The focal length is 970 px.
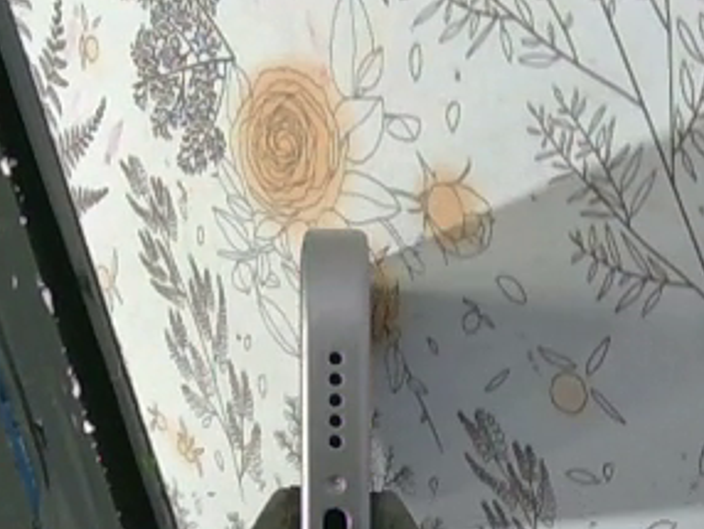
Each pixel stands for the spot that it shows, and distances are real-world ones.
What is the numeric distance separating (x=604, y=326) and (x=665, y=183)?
31mm

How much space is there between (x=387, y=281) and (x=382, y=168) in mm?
27

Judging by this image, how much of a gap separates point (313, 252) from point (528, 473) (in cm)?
12.6

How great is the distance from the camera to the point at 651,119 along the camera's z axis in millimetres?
185

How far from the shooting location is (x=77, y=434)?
1.168 ft

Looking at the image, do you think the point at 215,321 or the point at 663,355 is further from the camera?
the point at 215,321

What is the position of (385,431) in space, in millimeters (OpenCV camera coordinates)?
(9, 43, 245)

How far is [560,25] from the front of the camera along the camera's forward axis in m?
0.20

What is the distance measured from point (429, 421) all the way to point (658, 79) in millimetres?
96

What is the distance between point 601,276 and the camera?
0.20 metres

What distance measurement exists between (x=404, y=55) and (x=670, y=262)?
0.252 ft

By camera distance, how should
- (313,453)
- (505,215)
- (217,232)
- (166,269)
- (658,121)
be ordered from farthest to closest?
(166,269) → (217,232) → (505,215) → (658,121) → (313,453)

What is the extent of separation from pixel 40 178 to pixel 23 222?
1.9cm

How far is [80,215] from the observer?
32.9cm

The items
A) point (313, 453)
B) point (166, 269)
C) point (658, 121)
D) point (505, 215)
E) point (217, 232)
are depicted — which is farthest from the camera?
point (166, 269)

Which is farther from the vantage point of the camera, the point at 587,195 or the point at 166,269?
the point at 166,269

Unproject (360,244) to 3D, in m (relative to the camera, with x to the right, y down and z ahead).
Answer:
(0.001, -0.002, 0.110)

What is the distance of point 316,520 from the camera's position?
10.1 cm

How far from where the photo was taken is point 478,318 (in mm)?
219

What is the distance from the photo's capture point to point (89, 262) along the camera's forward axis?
0.34 m

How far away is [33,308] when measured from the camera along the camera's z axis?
1.189ft

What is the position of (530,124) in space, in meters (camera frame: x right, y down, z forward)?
(0.036, -0.028, 0.203)

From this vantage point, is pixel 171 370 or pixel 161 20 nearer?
pixel 161 20
